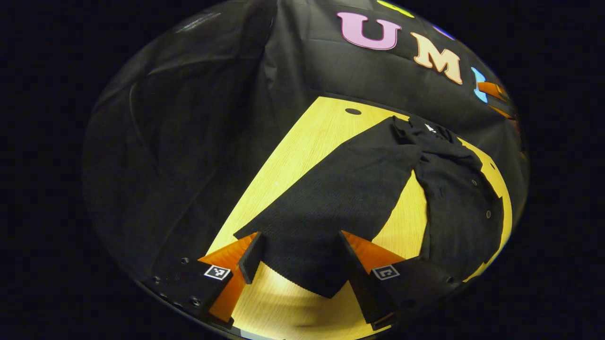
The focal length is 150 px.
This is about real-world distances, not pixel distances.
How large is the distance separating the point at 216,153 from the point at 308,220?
0.395m

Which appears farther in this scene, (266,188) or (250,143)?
(250,143)

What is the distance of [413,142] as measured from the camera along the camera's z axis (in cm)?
26.1

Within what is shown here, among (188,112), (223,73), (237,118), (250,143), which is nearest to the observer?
(188,112)

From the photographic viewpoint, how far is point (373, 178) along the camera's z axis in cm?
20.1

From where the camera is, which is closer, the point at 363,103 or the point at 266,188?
the point at 266,188

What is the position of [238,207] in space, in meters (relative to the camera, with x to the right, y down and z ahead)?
(-0.081, 0.051, 0.172)

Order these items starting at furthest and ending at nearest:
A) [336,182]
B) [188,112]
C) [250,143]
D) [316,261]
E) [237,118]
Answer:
1. [250,143]
2. [237,118]
3. [188,112]
4. [336,182]
5. [316,261]

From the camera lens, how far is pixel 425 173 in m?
0.201

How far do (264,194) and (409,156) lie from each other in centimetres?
26.0

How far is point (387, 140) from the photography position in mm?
280

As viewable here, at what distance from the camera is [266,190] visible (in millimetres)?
195

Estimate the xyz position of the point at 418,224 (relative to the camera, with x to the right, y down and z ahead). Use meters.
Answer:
(0.160, 0.083, 0.149)

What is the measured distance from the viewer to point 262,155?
0.731m

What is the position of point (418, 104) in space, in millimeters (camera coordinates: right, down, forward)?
(578, -381, 502)

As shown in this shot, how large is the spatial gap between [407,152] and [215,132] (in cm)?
49.4

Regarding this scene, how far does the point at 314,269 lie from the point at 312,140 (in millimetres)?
244

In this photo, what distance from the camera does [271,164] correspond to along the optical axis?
0.233 meters

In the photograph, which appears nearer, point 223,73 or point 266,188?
point 266,188

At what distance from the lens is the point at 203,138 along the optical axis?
1.109ft

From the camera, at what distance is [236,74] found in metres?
0.360

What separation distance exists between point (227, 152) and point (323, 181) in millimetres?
399

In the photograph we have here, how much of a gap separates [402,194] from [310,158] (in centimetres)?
16.2
